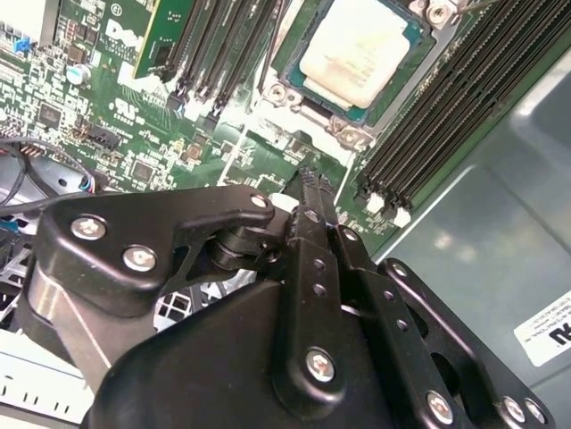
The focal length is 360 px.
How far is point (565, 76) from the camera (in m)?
0.175
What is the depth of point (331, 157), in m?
0.211
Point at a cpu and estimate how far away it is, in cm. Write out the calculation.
Location: (357, 49)
Edges: (319, 26), (393, 73)
Span in pixels = sqrt((393 - 319)**2 + (73 - 26)**2) = 88 px
True span ~ 4.3 cm
Distance = focal length * true span / span in pixels = 360 * 4.3 / 88 = 17.6 cm
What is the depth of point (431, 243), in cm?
20.6
